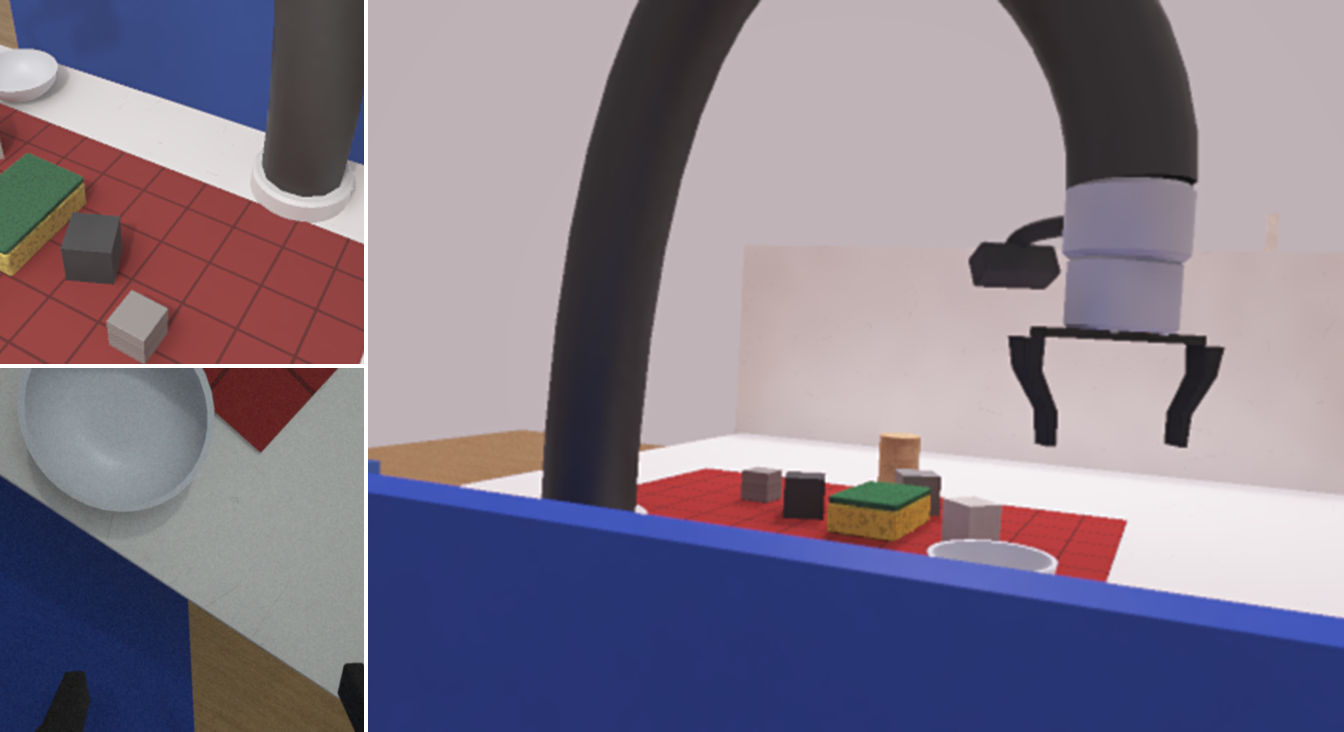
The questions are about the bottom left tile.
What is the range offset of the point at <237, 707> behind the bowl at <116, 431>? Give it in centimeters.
110.6
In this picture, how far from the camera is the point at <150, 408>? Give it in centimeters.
19.6
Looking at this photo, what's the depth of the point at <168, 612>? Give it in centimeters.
82.7
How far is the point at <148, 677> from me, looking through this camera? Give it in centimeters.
63.7
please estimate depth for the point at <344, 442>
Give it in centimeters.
21.1
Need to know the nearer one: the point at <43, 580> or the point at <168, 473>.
point at <168, 473>
